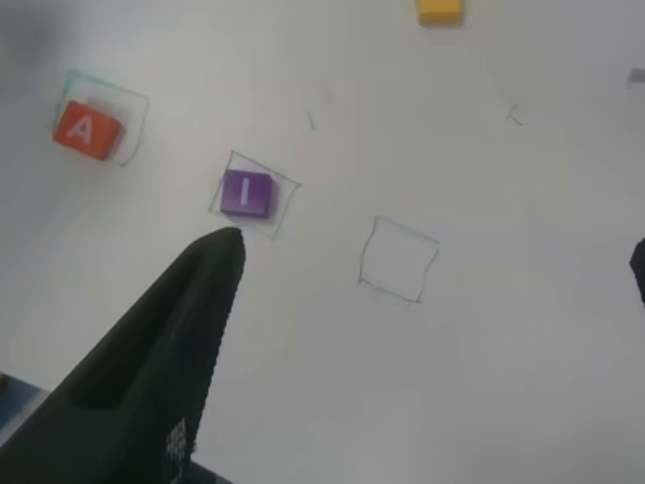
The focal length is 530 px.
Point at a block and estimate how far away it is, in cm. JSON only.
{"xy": [87, 134], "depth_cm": 34.8}
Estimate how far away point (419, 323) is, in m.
0.380
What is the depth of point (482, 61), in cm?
38.9
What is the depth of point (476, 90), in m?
0.388
